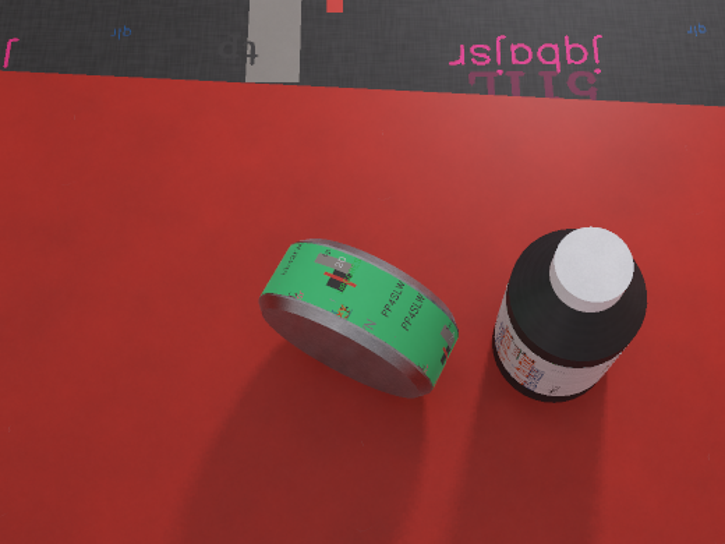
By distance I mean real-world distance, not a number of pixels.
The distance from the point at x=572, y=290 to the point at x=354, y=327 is 8.7cm.
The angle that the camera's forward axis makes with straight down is 19°.
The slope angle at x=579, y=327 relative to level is 56°.
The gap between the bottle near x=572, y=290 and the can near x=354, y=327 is 1.9cm.
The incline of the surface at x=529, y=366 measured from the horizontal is 90°.
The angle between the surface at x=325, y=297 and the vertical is 77°.
